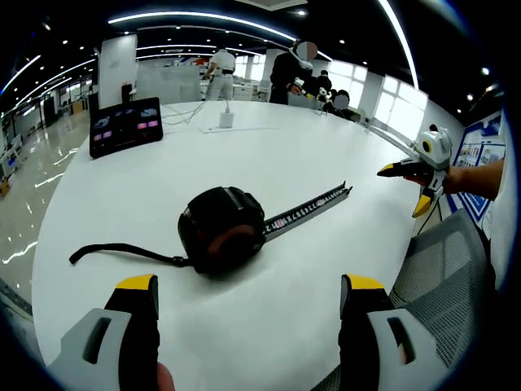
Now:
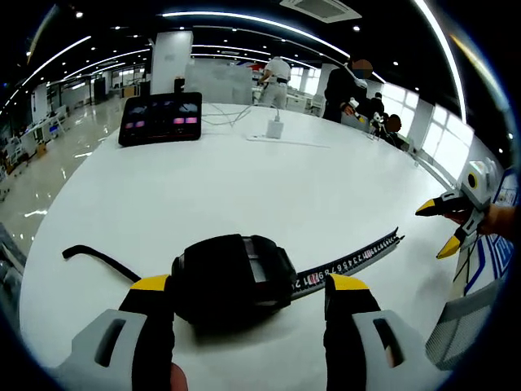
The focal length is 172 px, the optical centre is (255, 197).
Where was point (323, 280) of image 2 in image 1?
[287, 224]
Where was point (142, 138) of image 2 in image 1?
[111, 147]
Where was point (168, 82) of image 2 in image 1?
[115, 91]
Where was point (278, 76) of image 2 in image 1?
[224, 67]
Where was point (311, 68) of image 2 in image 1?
[255, 55]
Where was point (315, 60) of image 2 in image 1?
[259, 47]
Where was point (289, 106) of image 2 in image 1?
[236, 95]
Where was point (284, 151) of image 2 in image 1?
[237, 137]
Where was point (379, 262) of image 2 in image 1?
[334, 210]
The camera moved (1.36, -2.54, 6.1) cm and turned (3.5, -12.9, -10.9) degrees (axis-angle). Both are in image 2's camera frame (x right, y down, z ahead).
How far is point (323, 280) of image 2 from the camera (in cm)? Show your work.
Match in image 1: (287, 224)
Lens distortion: too large to triangulate
Estimated depth ~ 16.0 cm
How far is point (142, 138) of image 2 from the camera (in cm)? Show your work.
Match in image 1: (111, 147)
Lens distortion: too large to triangulate
Estimated depth ~ 35.2 cm
